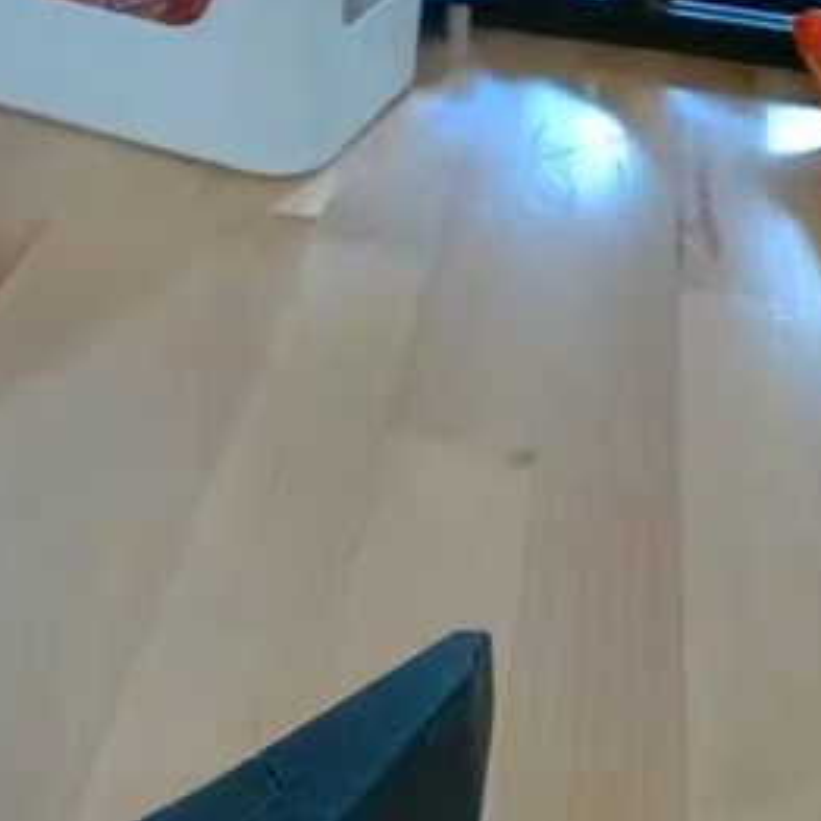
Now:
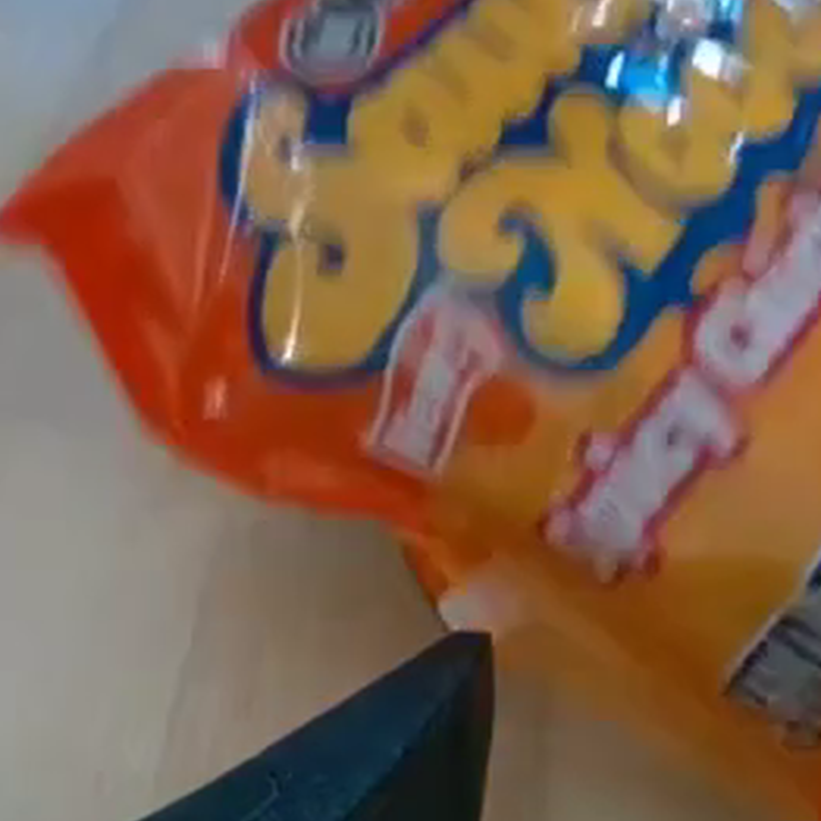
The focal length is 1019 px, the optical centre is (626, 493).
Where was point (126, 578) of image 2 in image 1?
[496, 508]
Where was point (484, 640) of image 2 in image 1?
on the gripper
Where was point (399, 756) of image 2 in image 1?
on the gripper
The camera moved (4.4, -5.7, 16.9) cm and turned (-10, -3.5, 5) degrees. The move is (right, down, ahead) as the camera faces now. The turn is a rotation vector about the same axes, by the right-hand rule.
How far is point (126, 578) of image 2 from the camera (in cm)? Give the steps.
Match in image 1: (496, 508)
Lens distortion: small
Without the rotation = (496, 508) rotated by (10, 3.5, -5) degrees = (552, 338)
Parallax in x = 552 - 126 = 426 px
Pixels from centre = 552 - 626 = -74 px
Depth = (focal length × move right - pixels from centre × move ahead) / parallax = (1019 × 4.4 - (-74) × 16.9) / 426 = (4483.6 - (-1250.6)) / 426 = 5734.2 / 426 = 13.5 cm
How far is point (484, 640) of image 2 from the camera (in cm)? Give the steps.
Match in image 1: it moves with the camera, so can't triangulate
Depth by eye ≈ 10.4 cm
